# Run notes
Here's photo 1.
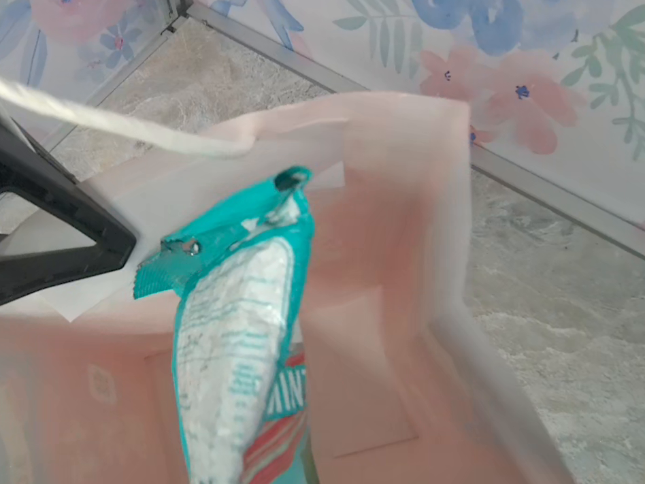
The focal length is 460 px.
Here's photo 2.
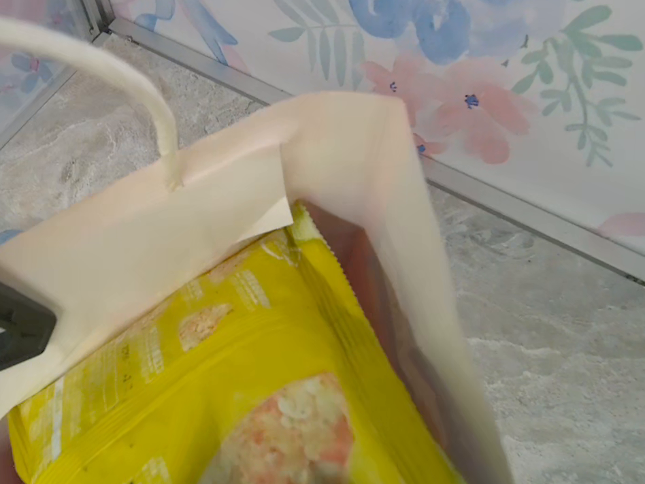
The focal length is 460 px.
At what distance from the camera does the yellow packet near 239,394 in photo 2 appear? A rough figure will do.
Approx. 122 mm
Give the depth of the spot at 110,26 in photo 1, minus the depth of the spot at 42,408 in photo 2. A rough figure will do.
435 mm
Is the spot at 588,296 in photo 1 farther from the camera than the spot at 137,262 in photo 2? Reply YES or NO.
YES
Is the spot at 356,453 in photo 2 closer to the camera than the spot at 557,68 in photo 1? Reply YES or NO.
YES
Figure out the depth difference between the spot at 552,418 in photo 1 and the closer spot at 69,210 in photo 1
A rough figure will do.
Approx. 255 mm
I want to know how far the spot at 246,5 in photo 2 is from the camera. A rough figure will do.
Approx. 461 mm
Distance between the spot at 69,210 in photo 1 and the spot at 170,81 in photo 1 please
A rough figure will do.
Approx. 459 mm
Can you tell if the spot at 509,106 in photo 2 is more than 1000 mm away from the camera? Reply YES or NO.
NO
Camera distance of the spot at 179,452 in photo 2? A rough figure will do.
Approx. 117 mm
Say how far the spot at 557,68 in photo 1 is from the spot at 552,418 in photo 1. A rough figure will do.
Approx. 262 mm
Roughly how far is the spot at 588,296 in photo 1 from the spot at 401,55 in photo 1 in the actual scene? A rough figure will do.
Approx. 271 mm
